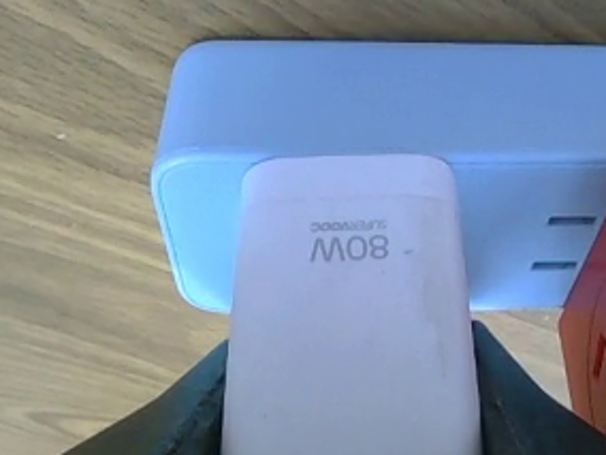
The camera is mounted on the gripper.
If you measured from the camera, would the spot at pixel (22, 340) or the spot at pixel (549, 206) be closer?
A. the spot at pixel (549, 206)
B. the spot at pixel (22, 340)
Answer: A
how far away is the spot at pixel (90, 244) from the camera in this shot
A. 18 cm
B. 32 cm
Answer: A
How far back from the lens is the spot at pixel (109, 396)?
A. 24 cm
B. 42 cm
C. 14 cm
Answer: A
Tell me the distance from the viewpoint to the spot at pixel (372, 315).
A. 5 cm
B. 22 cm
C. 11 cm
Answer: C
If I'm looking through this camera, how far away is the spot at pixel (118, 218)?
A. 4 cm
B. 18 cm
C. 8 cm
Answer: B
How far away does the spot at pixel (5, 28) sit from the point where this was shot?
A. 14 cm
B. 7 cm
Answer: A
